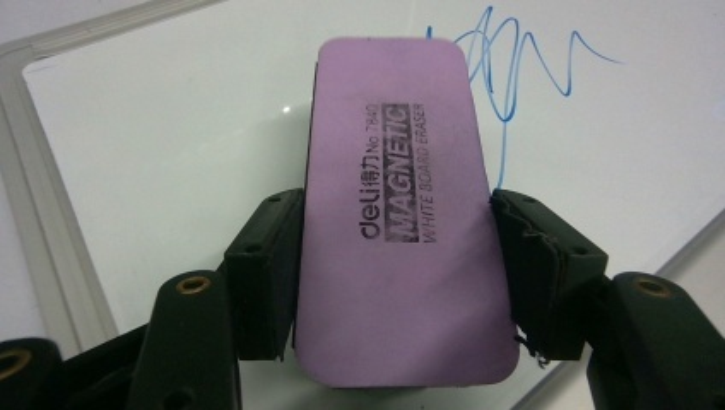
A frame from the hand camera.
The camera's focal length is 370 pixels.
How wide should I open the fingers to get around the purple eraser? ~4.8 cm
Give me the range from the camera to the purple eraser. ~8.4 cm
